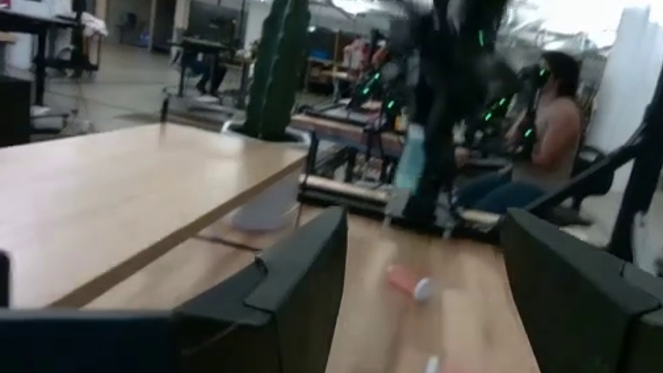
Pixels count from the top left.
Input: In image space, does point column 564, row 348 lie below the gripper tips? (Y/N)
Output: Y.
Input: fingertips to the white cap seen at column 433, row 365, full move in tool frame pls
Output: Go 0.027 m right, 0.272 m down and 0.216 m forward.
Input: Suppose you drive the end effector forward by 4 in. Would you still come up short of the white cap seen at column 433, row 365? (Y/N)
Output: Y
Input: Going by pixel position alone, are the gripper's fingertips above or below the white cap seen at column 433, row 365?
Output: In the image, the gripper's fingertips are above the white cap seen at column 433, row 365.
